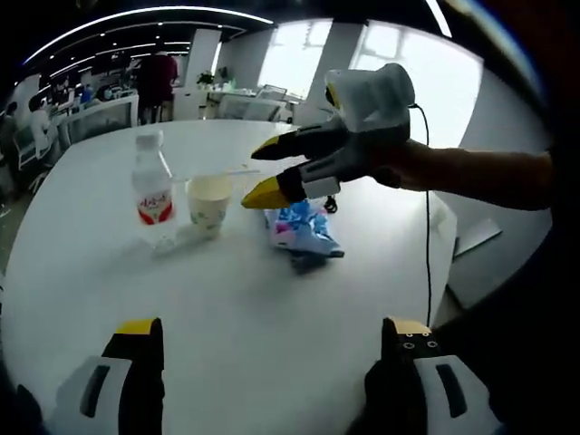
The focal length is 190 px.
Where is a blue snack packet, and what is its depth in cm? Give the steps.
Position in the image: (304, 231)
Opposite edges: (271, 242), (327, 227)
Size in pixels = √((327 - 271)² + (242 - 227)²) = 58 px
Actual size ≈ 9.5 cm
Distance from the camera = focal length × actual size / size in pixels = 190 × 9.5 / 58 = 31.1 cm
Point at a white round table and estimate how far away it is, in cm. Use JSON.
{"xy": [227, 299], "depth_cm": 24.0}
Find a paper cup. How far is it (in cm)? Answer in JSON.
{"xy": [208, 201], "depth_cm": 25.4}
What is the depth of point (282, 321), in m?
0.236
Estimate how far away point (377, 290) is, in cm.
29.9
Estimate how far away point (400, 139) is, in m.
0.137
